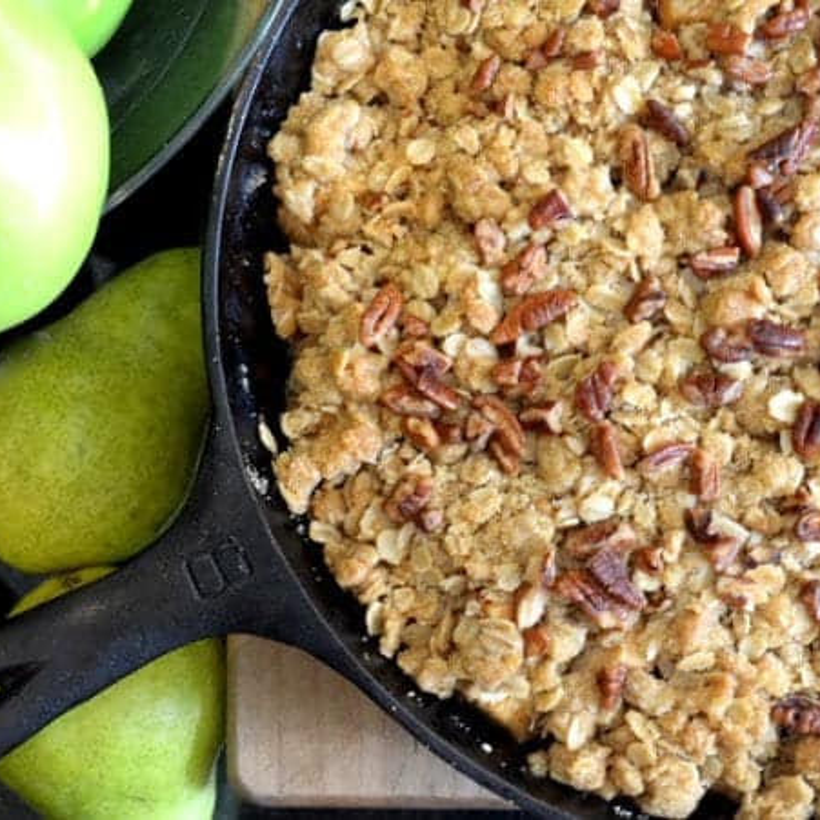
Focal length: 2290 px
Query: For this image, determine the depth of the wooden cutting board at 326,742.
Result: 64.6 cm
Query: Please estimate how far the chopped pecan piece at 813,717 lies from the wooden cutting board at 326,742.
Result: 14.7 cm
